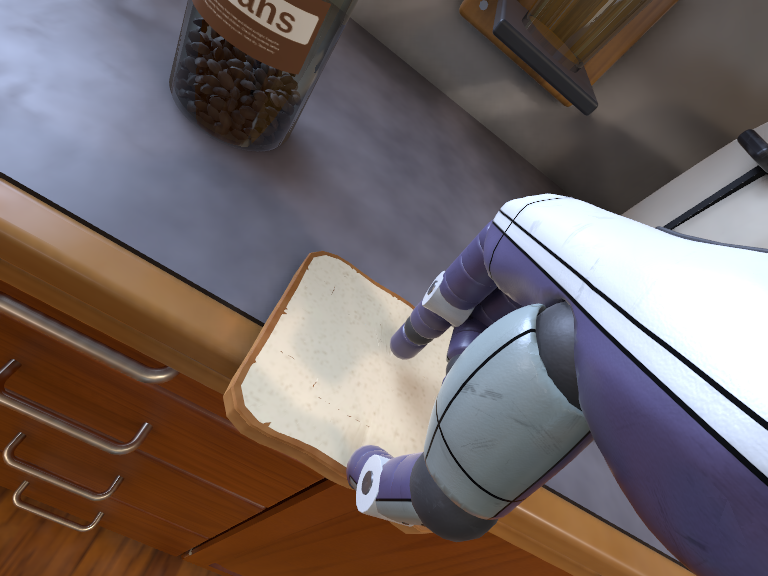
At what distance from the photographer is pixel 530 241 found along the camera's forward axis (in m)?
0.10

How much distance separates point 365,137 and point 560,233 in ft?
0.87

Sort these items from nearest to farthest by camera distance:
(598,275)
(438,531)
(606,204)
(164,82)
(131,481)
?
1. (598,275)
2. (438,531)
3. (164,82)
4. (606,204)
5. (131,481)

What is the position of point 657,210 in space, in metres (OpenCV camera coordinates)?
(0.237, -0.067, 0.370)

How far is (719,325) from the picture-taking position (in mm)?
54

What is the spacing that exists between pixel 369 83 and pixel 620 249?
0.36 meters

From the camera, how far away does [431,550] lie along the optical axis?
47.4 cm

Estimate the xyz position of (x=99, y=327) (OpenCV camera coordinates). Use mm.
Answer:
(-125, 17, 188)

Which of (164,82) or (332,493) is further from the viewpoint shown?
(332,493)

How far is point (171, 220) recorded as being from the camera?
7.67 inches

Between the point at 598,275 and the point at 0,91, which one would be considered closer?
the point at 598,275

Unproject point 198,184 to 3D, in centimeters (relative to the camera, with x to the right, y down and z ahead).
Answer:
(-9.3, -5.2, 21.5)

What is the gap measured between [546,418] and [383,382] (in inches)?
4.79

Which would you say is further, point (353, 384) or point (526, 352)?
point (353, 384)

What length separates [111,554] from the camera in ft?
2.65

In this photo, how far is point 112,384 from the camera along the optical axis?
36.8 cm

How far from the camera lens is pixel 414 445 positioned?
18.5 cm

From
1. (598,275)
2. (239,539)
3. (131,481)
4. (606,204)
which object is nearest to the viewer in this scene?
(598,275)

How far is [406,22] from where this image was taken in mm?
437

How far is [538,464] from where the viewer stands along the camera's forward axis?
82 mm

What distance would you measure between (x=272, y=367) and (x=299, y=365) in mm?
12

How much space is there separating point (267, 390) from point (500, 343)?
0.353 feet

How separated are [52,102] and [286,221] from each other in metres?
0.12
